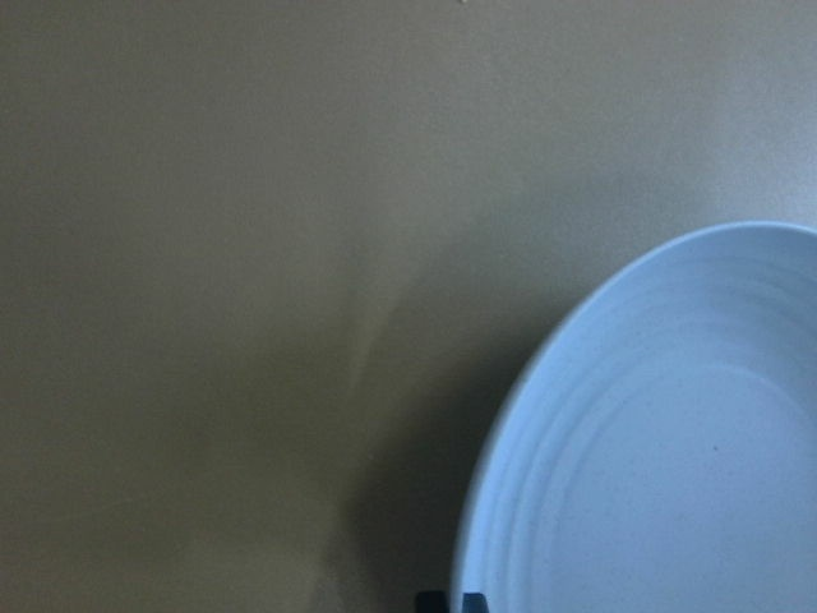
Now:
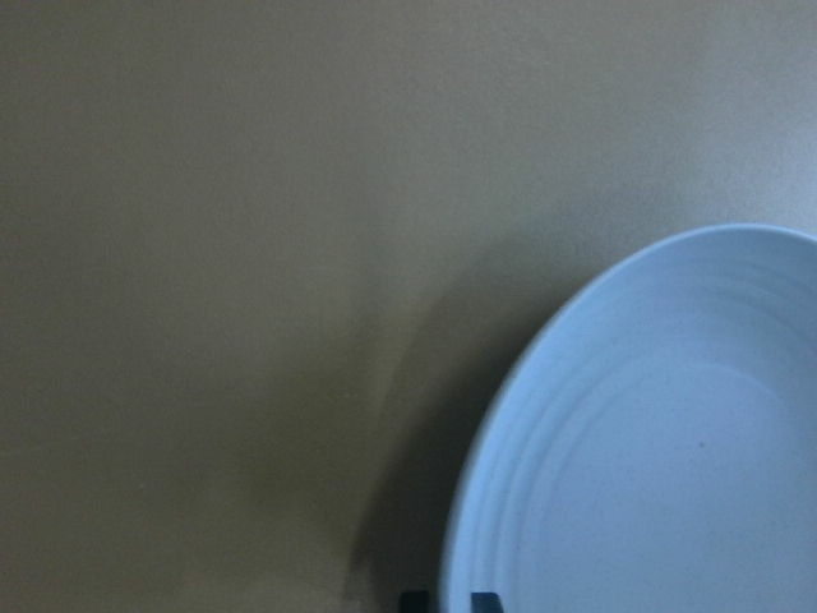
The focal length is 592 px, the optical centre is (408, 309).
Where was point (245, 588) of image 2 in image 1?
out of view
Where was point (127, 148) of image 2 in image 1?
[149, 200]
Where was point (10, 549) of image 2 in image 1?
[37, 587]
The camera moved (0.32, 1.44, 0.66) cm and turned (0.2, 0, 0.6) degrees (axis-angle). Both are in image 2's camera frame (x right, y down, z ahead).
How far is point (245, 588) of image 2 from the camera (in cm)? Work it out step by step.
Match in image 1: out of view, so can't triangulate
Depth by eye: about 16.8 cm
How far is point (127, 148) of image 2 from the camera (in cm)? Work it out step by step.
Match in image 1: (149, 200)
Lens distortion: small
With the camera's turn undone = (149, 200) rotated by (-0.2, 0, -0.6) degrees = (148, 205)
Disparity in y = 205 - 148 = 57 px
Pixels from centre = 205 - 309 = -104 px
Depth = (focal length * move down - pixels from centre * move ahead) / disparity = (592 * 1.44 - (-104) * 0.66) / 57 = (852.48 - (-68.64)) / 57 = 921.12 / 57 = 16.2 cm
